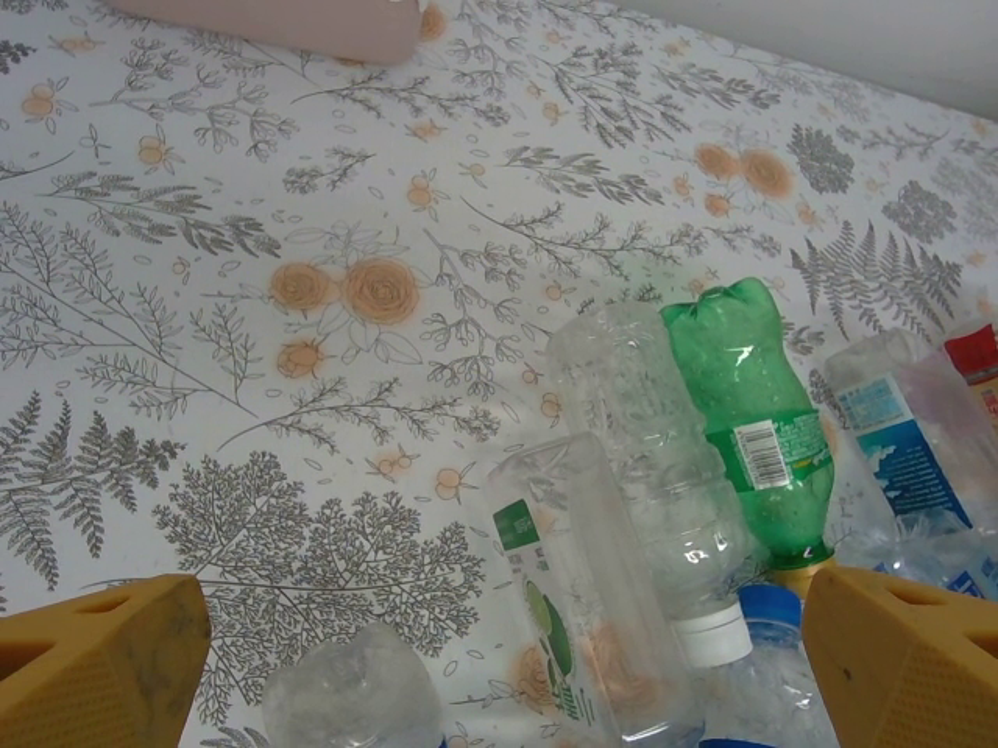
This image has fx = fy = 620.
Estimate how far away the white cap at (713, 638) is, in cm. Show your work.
Physical size: about 2.0 cm
Endpoints: (707, 616), (721, 664)
Size in the image = sqrt((721 - 707)^2 + (664 - 616)^2) = 50 px
Depth = focal length * physical size / size in the image = 620 * 2.0 / 50 = 24.8 cm
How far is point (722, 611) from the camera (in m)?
0.263
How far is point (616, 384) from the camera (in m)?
0.284
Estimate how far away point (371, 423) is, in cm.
29.7
